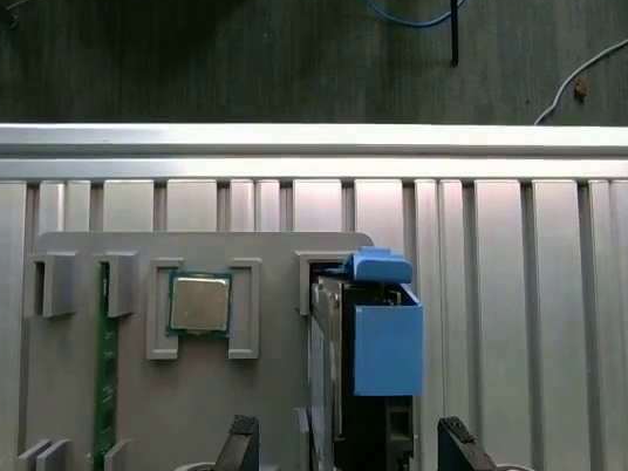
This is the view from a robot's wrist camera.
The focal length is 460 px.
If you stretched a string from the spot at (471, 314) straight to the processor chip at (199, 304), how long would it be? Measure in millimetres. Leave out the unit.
171

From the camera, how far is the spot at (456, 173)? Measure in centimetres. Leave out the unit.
30.2

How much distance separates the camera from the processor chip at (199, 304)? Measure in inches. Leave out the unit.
10.5

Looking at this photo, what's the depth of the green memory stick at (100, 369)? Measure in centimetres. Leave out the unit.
25.3

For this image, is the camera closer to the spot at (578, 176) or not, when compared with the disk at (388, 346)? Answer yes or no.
No

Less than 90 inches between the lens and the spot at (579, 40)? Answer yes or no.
Yes

